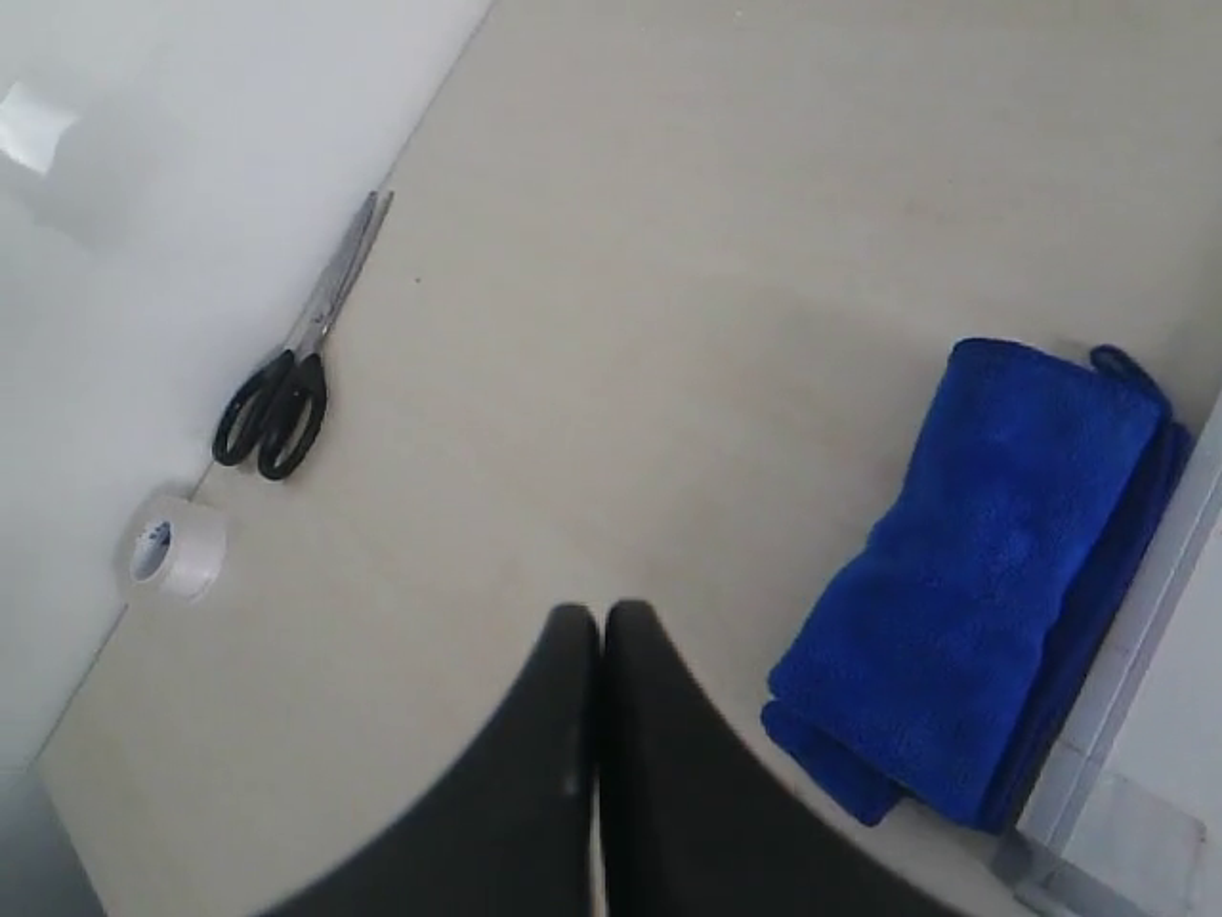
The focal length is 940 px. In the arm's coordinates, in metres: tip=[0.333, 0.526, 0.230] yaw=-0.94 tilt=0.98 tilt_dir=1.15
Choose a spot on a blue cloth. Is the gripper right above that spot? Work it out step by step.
Blue cloth: pixel (927, 682)
Going straight down, the gripper lands at: (1022, 790)
Error right in the image ≈ -0.017 m
Error up in the image ≈ 0.029 m
Image right, in the arm's axes = (cos(yaw), sin(yaw)) = (cos(-0.94), sin(-0.94)) = (0.590, -0.808)
Image up, in the arm's axes = (-sin(yaw), cos(yaw)) = (0.808, 0.590)
Move = error right · image right + error up · image up = -0.017 · (0.590, -0.808) + 0.029 · (0.808, 0.590) = (0.013, 0.031) m
Goal = tip + move = (0.333, 0.526) + (0.013, 0.031) = (0.346, 0.557) m
Length of the move = √(0.013² + 0.031²) = 0.034 m
Lined up (within 0.02 m)? 0.034 ≥ 0.02, so no
